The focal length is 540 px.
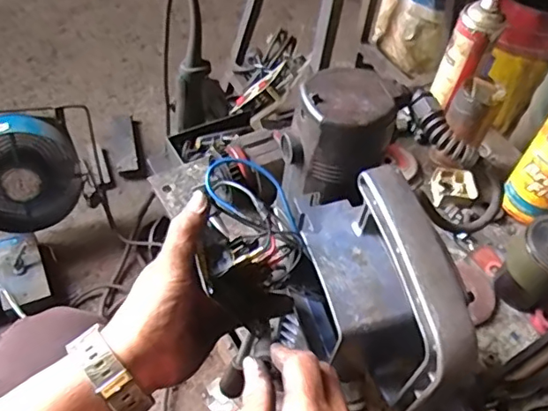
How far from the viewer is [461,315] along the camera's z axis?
345 mm

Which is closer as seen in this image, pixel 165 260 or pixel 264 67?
pixel 165 260

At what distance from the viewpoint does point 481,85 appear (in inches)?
27.39

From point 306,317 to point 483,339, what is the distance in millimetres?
311

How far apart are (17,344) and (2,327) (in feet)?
0.147

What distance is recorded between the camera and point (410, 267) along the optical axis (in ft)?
1.184

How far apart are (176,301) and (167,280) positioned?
16 mm

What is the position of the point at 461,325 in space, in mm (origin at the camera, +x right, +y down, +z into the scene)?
(120, 77, 342)

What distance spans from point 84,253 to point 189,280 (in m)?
0.691

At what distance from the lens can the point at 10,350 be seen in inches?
39.27

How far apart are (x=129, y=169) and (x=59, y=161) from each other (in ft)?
0.572

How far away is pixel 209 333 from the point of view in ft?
1.379

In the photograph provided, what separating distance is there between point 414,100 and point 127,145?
85.0cm

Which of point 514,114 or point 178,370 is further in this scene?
point 514,114

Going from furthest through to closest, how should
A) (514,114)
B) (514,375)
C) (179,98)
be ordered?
1. (514,114)
2. (179,98)
3. (514,375)

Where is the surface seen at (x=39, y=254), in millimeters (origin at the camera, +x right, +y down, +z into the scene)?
(-419, 88, 948)

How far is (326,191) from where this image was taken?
0.452 metres

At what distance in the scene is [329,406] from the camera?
0.330 m

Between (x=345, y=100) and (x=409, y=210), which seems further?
(x=345, y=100)

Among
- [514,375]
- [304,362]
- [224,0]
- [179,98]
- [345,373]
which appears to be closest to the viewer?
[304,362]

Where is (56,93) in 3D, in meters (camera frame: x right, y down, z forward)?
(-0.522, -0.270, 1.289)

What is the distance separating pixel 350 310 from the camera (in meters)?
0.387

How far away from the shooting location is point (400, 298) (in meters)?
0.397
